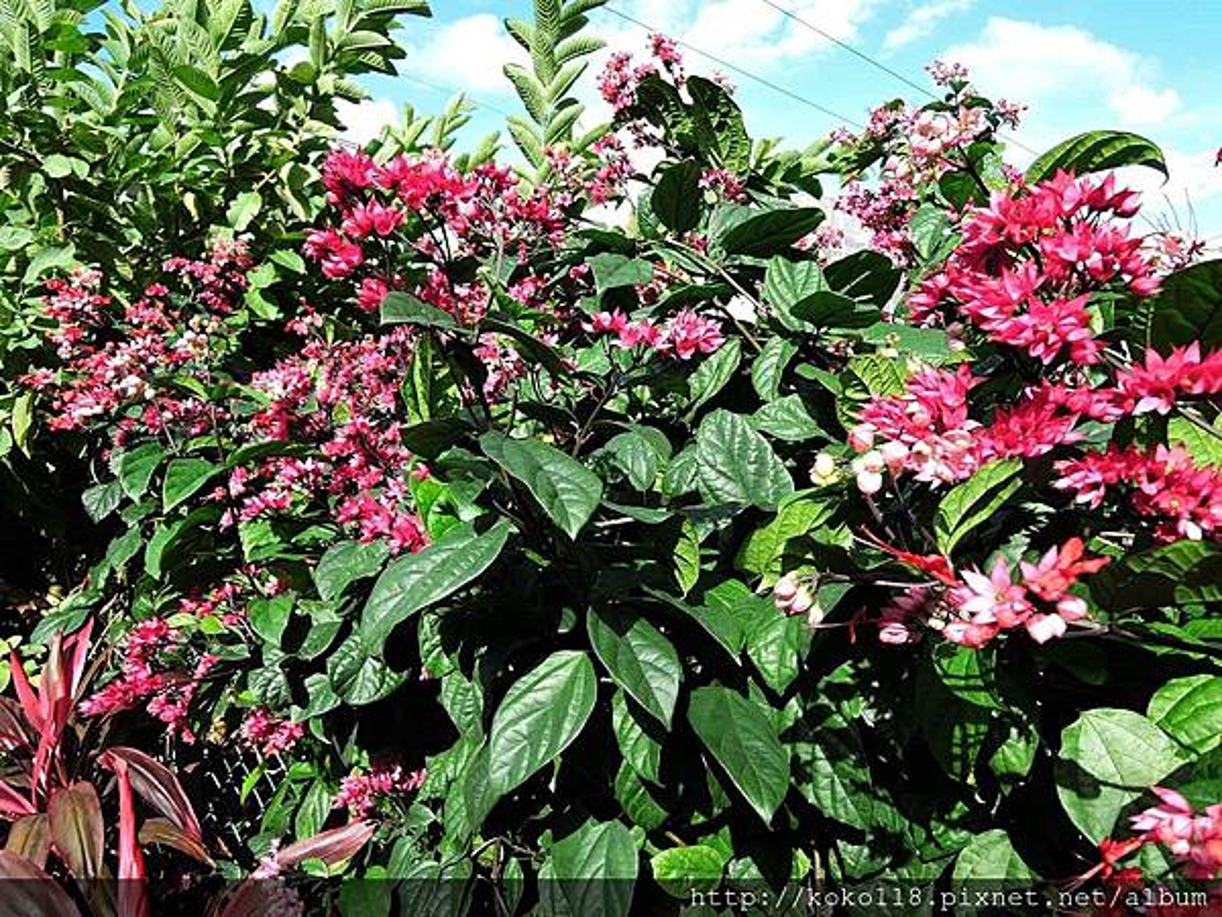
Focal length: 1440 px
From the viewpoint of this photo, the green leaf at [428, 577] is 112 cm away.
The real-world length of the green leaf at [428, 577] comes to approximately 14 cm.
